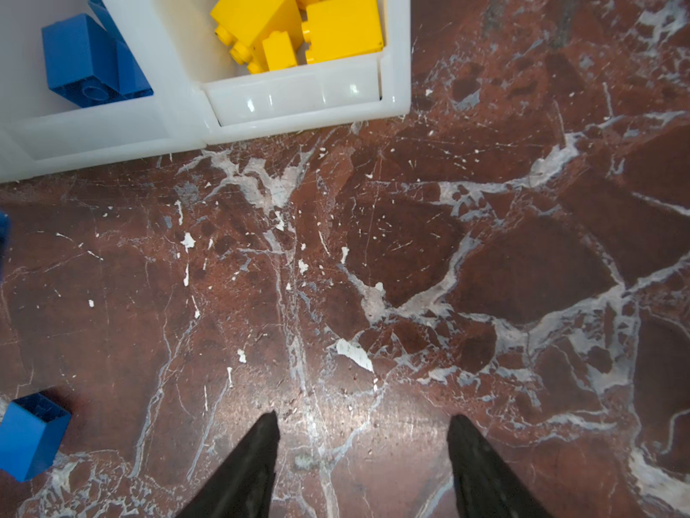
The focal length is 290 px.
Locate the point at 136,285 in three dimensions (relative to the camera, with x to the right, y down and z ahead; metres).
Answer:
(-0.143, 0.017, 0.210)

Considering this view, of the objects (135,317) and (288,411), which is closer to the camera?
(288,411)

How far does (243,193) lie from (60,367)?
17.4 cm

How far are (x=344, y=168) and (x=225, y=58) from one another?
0.340ft

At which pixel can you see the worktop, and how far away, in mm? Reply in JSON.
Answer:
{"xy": [493, 269], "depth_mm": 170}

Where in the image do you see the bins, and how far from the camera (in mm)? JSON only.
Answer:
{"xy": [305, 96], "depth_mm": 155}

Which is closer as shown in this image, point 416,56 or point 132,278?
point 416,56

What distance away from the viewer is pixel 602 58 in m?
0.166

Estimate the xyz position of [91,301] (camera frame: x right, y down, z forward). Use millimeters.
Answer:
(-178, 28, 215)

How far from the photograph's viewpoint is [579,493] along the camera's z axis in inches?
6.09

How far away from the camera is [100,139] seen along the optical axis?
17.7 centimetres

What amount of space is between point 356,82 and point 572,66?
13.4 cm

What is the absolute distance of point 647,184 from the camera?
0.518 ft

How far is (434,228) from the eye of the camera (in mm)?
177

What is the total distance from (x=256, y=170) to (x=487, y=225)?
0.500ft

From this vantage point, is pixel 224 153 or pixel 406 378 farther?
pixel 224 153

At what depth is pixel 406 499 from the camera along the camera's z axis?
0.171m

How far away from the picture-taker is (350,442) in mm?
178

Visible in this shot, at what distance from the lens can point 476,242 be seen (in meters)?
0.173
